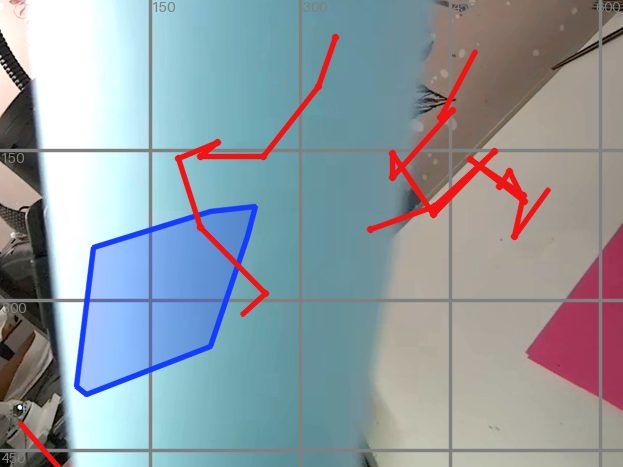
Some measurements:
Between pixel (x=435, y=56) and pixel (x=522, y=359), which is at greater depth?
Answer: Of the two, pixel (x=435, y=56) and pixel (x=522, y=359), the farther is pixel (x=435, y=56).
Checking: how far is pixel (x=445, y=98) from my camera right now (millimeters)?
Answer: In camera coordinates, pixel (x=445, y=98) has a depth of 838mm.
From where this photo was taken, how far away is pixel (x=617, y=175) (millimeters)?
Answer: In this image, the depth of pixel (x=617, y=175) is roughly 608mm.
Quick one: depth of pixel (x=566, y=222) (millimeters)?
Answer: Measured from the camera, pixel (x=566, y=222) is 616mm away.
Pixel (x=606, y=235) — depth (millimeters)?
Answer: From the lens, pixel (x=606, y=235) is about 576mm away.
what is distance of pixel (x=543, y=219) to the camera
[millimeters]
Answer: Pixel (x=543, y=219) appears at a camera distance of 637mm.
